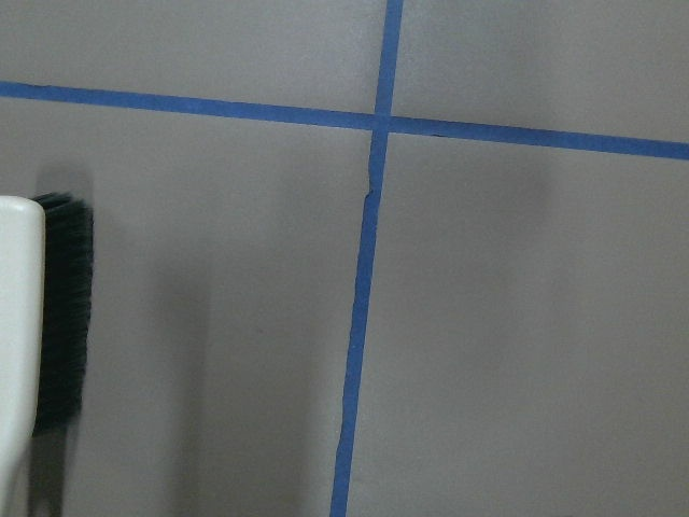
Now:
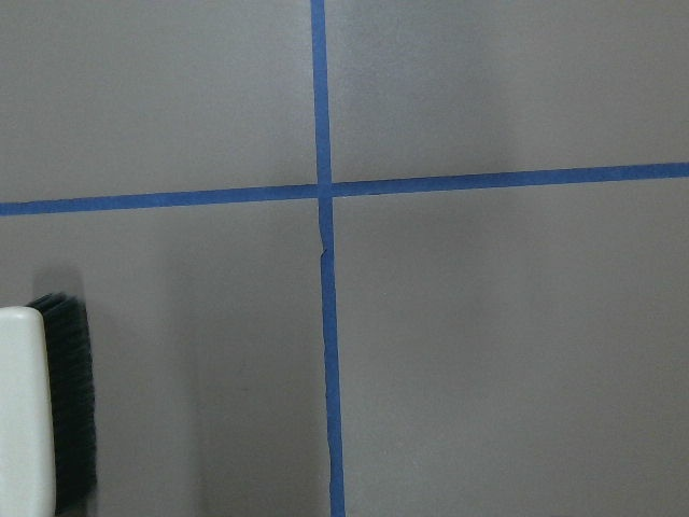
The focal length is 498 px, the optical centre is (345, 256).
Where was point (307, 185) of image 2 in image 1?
[362, 114]
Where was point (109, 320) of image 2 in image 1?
[117, 232]
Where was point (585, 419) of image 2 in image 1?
[626, 418]
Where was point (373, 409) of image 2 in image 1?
[397, 373]
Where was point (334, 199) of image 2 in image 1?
[390, 135]
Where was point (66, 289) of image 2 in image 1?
[74, 189]
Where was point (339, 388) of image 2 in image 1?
[363, 344]
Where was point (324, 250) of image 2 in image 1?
[370, 191]
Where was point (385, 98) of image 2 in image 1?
[467, 28]
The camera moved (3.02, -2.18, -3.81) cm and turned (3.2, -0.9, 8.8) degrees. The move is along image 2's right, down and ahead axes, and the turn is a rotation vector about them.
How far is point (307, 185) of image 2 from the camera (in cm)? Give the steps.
Match in image 1: (362, 114)
Lens distortion: small
With the camera's turn undone = (362, 114) rotated by (-3.2, 0.9, -8.8) degrees = (350, 142)
Parallax in x = 350 − 307 = 43 px
Pixels from centre = 350 − 345 = 5 px
Depth = (focal length × move right − pixels from centre × move ahead) ÷ parallax = (498 × 3.02 − 5 × (-3.81)) ÷ 43 = (1503.96 − (-19.05)) ÷ 43 = 1523.01 ÷ 43 = 35.4 cm
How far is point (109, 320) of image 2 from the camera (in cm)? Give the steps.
Match in image 1: (117, 232)
Lens distortion: small
With the camera's turn undone = (117, 232) rotated by (-3.2, 0.9, -8.8) degrees = (127, 294)
Parallax in y = 294 − 320 = -26 px
Pixels from centre = 294 − 256 = 38 px
Depth = (focal length × move down − pixels from centre × move ahead) ÷ parallax = (498 × (-2.18) − 38 × (-3.81)) ÷ (-26) = (-1085.64 − (-144.78)) ÷ (-26) = -940.86 ÷ (-26) = 36.2 cm
